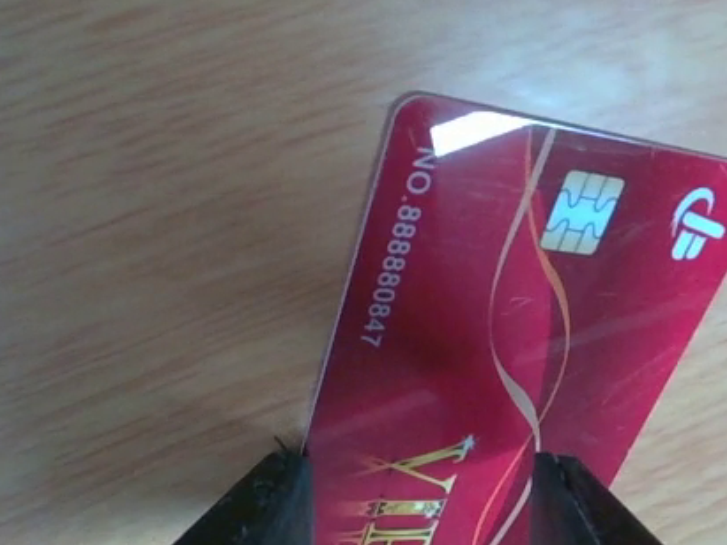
Prompt: How far does the arm still need to advance before the fingertips are even with the red VIP card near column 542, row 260 in mm?
Response: The forward distance from the fingertips along the tool axis to the red VIP card is 8mm.

Prompt: With depth held fixed, what translation aligns the gripper with the red VIP card in mm?
Response: You point straight at the red VIP card after moving 15mm to the right and 32mm up.

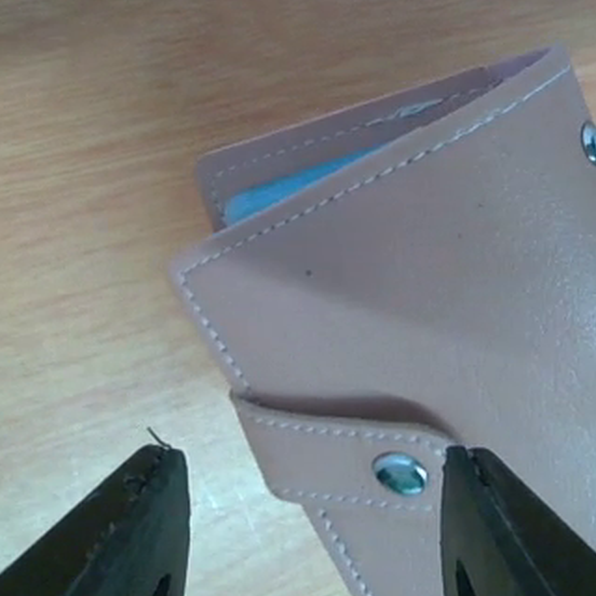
Prompt: How far does the arm still need to advance before the fingertips are even with the round metal stud near column 401, row 474 in mm?
Response: The forward distance from the fingertips along the tool axis to the round metal stud near column 401, row 474 is 22mm.

Prompt: With depth held fixed, what translation aligns the gripper with the card holder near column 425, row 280 in mm?
Response: You point straight at the card holder after moving 17mm to the right and 14mm up.

